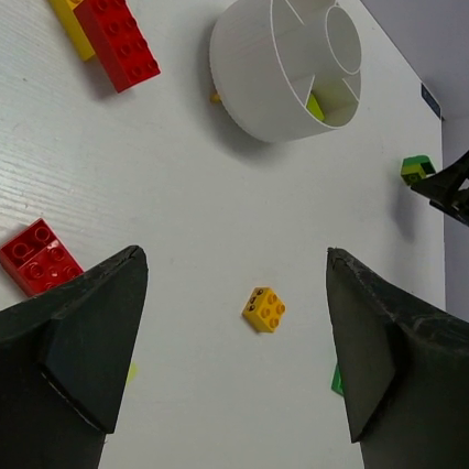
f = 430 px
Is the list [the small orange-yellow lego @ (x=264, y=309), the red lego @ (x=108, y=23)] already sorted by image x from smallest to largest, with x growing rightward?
no
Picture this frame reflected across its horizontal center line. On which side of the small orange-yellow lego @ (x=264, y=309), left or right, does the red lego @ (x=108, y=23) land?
left
